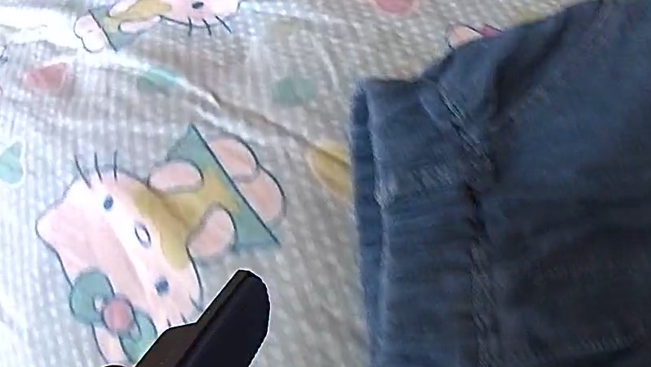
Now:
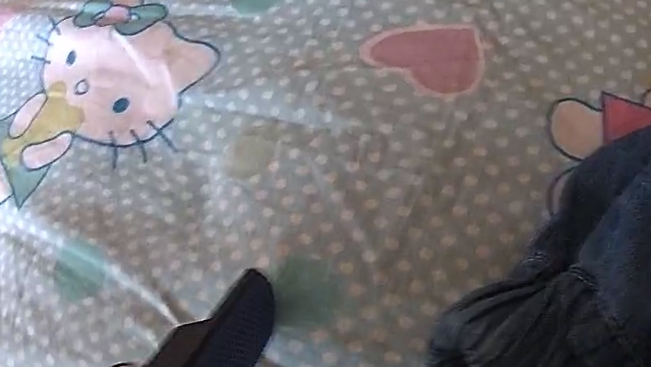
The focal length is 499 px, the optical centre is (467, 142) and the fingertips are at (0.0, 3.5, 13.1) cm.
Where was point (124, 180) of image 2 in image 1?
[194, 42]
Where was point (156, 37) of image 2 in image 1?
out of view
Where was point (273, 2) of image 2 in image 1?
out of view
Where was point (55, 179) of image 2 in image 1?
[146, 37]
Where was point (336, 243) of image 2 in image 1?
[318, 72]
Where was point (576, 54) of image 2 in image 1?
[473, 4]
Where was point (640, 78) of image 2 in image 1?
[509, 20]
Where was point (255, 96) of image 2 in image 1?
[286, 5]
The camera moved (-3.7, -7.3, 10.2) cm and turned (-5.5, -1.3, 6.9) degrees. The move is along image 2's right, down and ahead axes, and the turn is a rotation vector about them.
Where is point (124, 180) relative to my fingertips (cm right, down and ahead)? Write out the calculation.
Same point in image 1: (194, 42)
Lens distortion: too large to triangulate
Depth by eye: about 13.4 cm
Right of the camera: about -11.2 cm
Down from the camera: about 1.2 cm
From the fingertips = (right, down, depth) - fingertips = (-11.2, 1.2, 13.4) - (0.0, 3.5, 13.1) = (-11.2, -2.3, 0.3) cm
Between the fingers? no
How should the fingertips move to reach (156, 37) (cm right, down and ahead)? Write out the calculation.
Same point in image 1: out of view, so can't triangulate
Depth by eye: about 16.2 cm
Right of the camera: about -12.0 cm
Down from the camera: about -4.0 cm
From the fingertips = (right, down, depth) - fingertips = (-12.0, -4.0, 16.2) - (0.0, 3.5, 13.1) = (-12.0, -7.5, 3.1) cm
Between the fingers? no
